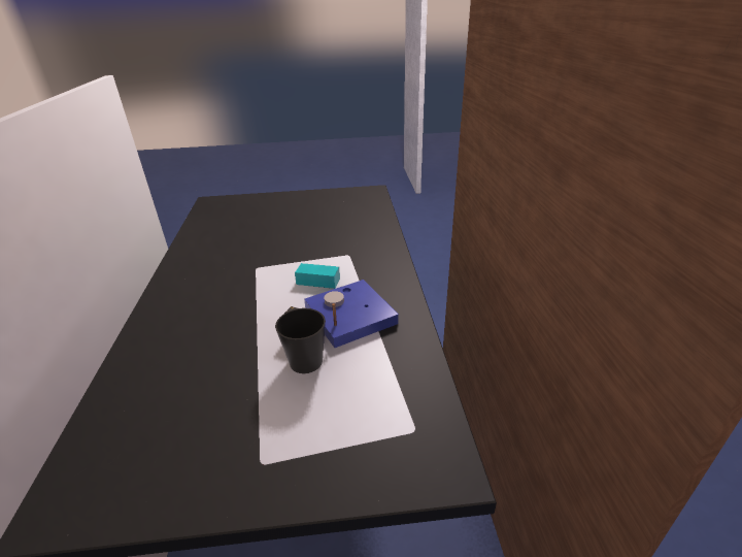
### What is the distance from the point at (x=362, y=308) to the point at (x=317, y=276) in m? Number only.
0.15

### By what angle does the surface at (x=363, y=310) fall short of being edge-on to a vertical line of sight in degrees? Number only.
89

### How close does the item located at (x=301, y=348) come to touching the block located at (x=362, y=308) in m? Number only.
0.03

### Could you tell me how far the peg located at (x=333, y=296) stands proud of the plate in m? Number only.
0.01

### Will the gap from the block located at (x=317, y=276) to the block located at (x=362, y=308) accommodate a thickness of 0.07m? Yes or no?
No

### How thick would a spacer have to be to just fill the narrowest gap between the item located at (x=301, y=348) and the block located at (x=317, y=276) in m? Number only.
0.20

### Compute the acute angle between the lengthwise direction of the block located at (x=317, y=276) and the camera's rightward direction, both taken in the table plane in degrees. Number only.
12

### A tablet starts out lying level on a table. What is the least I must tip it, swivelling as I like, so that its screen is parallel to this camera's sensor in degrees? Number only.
57

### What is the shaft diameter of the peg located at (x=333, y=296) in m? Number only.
0.04

